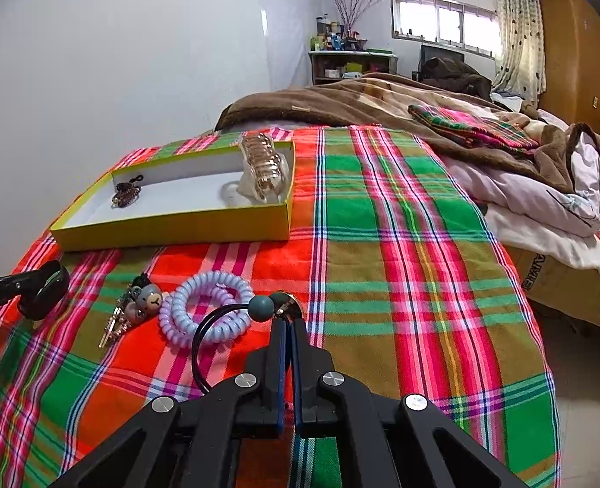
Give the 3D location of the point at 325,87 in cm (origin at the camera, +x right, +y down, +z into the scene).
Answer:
(8.5, -49.8, 73.3)

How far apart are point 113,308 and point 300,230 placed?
166mm

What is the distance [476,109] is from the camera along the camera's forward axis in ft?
2.967

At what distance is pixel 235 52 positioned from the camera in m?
1.191

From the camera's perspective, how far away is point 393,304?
0.159 metres

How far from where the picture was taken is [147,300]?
5.90 inches

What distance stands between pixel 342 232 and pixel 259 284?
7.9 centimetres

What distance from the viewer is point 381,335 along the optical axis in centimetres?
14.3

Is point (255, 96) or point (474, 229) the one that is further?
point (255, 96)

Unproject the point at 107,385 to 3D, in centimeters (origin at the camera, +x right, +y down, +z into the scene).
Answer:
(-11.8, 8.6, 11.4)

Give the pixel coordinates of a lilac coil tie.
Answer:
[205,308]

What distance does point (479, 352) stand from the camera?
123 mm

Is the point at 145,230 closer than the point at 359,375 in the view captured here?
No

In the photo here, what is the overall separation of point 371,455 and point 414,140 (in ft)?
1.439

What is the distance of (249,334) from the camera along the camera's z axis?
0.147 metres

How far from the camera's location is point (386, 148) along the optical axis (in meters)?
0.358

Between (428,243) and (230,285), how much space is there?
0.155 meters

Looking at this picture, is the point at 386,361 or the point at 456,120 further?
the point at 456,120
